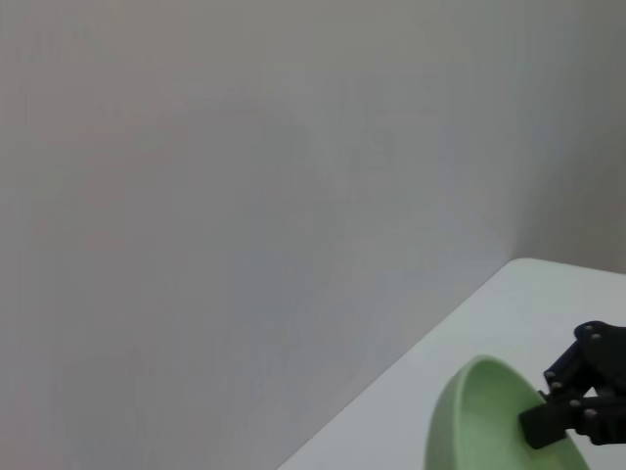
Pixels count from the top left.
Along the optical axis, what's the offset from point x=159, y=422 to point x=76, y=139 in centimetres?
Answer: -8.6 centimetres
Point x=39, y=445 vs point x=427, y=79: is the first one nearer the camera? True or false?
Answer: True
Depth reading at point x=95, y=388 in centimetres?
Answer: 43.6 centimetres
